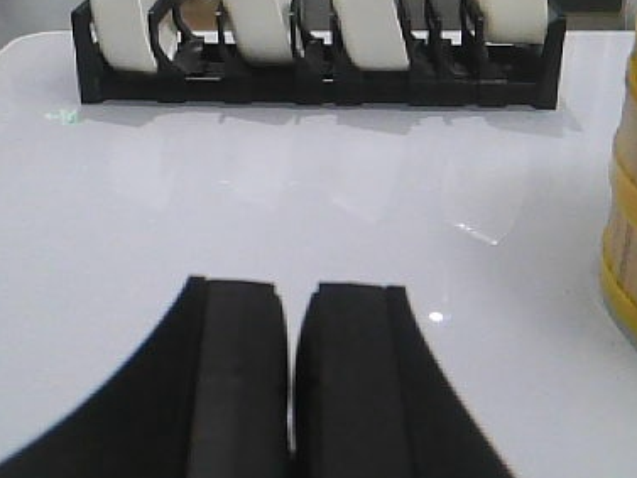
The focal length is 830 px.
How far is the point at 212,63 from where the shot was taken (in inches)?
28.88

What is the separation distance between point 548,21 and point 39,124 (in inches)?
16.48

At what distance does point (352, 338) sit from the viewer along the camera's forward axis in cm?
10.2

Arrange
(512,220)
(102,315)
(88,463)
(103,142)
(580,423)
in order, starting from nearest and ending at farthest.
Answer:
1. (88,463)
2. (580,423)
3. (102,315)
4. (512,220)
5. (103,142)

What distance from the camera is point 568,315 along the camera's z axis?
17.31 inches

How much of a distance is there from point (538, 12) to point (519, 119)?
0.086 meters

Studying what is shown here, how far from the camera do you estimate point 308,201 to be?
0.547m

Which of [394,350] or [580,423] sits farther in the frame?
[580,423]

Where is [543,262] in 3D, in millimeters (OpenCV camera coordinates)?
(128, 13, 483)

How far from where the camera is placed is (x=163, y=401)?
0.286 ft

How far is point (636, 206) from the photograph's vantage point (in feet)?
1.316

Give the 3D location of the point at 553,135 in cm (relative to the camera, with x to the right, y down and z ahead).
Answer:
(18.1, -8.0, 64.1)

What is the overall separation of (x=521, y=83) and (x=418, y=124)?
94 mm

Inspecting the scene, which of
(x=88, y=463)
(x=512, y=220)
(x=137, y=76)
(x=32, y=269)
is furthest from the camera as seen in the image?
(x=137, y=76)

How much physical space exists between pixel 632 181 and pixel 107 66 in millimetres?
453

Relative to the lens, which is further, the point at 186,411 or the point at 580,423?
the point at 580,423

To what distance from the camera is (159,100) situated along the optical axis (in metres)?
0.695

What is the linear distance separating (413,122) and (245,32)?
15.8cm

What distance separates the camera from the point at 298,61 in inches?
26.99

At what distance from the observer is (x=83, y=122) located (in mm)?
661

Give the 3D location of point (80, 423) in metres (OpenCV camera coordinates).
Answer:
(-0.023, 0.018, 0.083)

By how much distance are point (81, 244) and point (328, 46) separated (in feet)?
1.139

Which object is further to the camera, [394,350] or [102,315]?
[102,315]
